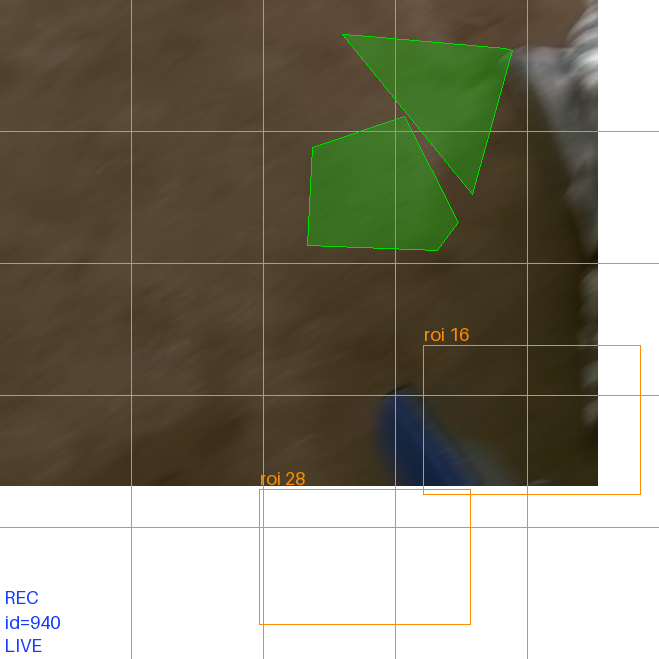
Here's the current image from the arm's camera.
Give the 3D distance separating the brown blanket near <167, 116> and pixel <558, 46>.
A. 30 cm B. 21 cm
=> B
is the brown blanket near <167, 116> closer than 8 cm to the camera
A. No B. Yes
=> A
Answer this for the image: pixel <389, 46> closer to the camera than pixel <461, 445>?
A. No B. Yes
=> A
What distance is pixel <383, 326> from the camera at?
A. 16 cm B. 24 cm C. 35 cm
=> A
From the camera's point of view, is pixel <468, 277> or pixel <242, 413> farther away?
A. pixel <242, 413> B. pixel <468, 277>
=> B
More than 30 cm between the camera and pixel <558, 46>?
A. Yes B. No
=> B
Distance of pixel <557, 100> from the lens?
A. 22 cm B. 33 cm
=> A
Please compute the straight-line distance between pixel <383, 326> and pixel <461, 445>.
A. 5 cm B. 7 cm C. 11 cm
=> B
